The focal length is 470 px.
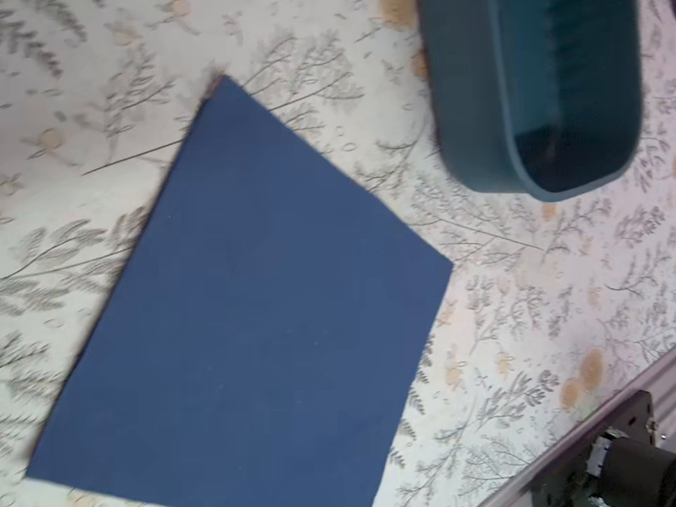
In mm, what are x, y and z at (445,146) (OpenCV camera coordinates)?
(73, -68, 328)

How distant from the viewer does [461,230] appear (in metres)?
0.353

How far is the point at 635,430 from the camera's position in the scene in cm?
48.7

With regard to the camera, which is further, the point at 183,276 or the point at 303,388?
the point at 303,388

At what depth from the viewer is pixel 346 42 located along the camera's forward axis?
291 millimetres

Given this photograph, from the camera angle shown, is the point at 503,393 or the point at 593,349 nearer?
the point at 503,393

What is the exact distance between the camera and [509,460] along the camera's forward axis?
1.286 ft

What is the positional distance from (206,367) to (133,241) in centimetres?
7.1

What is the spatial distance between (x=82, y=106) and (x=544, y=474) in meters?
0.435

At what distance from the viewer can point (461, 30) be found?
0.289 metres

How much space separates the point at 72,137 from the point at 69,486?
0.150 m

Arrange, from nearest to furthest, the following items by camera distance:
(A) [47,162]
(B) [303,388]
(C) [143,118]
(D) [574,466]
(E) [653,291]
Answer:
1. (A) [47,162]
2. (C) [143,118]
3. (B) [303,388]
4. (D) [574,466]
5. (E) [653,291]

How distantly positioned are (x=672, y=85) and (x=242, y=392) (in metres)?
0.557

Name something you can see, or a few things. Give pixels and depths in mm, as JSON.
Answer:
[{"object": "napkin", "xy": [247, 324], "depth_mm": 255}]

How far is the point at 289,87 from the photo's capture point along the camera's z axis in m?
0.270

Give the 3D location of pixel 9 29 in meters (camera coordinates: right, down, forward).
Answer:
(-0.140, -0.089, 0.195)

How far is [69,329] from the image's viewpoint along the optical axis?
0.209 m

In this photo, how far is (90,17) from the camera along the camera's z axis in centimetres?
21.2
